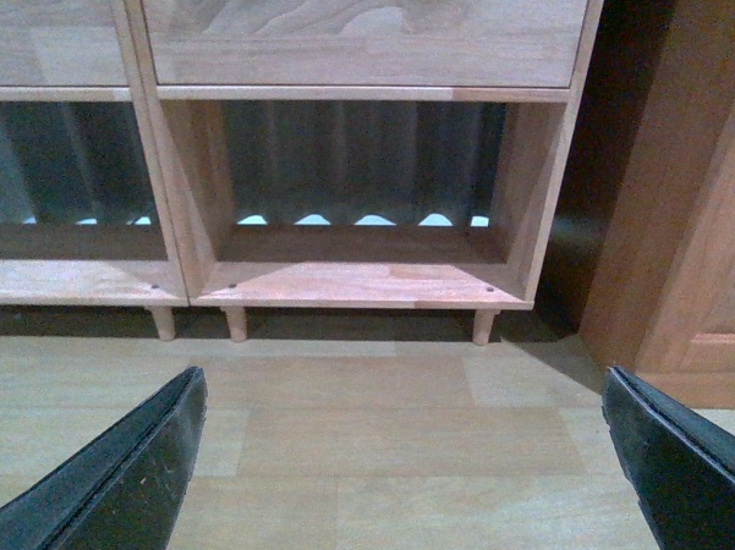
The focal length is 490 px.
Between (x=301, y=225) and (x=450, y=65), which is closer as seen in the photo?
(x=450, y=65)

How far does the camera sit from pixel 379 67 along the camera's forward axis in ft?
1.997

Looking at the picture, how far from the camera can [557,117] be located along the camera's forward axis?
2.217ft

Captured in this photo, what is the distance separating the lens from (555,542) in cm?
61.5

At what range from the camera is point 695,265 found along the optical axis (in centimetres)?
66.3

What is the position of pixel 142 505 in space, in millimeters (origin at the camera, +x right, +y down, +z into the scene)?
(-36, 37, 77)

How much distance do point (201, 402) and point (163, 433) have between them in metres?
0.017

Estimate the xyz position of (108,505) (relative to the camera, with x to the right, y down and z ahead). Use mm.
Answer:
(-37, 33, 68)

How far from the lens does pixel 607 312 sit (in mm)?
862

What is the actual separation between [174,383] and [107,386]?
852mm

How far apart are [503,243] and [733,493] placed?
0.899 metres

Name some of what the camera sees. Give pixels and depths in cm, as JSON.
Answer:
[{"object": "darker orange-brown cabinet", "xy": [691, 258], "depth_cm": 65.7}, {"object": "shelf", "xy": [361, 286], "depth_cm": 89.0}]

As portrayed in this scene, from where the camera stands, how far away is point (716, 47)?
0.583m

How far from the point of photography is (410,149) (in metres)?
0.974

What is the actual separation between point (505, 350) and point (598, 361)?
0.564 ft

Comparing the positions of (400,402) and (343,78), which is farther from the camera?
(400,402)

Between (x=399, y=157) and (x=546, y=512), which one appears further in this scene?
(x=399, y=157)

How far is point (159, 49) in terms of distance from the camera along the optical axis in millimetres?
604
